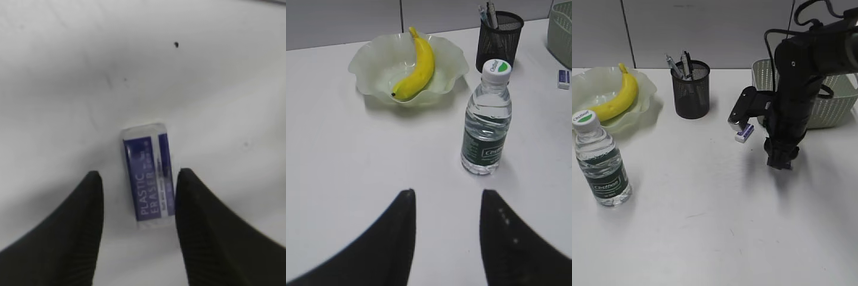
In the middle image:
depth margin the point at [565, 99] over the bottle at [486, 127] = 0.18 m.
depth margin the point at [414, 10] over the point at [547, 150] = 0.21 m.
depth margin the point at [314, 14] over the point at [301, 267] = 0.27 m.
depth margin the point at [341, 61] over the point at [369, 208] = 0.23 m.
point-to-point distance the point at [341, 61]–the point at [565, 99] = 0.46 m.
